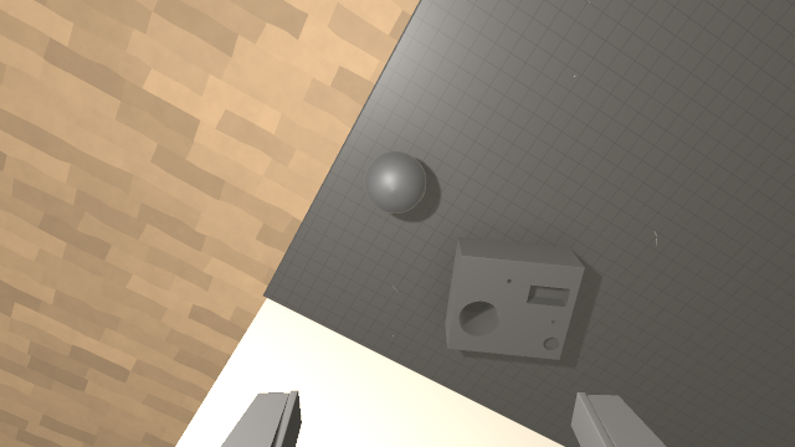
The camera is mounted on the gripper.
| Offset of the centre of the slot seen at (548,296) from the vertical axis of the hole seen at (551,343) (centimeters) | 6.5 |
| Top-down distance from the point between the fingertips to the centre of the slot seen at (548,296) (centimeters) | 22.2 |
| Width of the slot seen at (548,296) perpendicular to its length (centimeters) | 2.3 |
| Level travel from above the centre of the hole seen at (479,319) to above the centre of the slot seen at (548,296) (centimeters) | 8.1 |
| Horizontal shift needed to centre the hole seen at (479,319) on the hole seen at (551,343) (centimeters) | 9.2 |
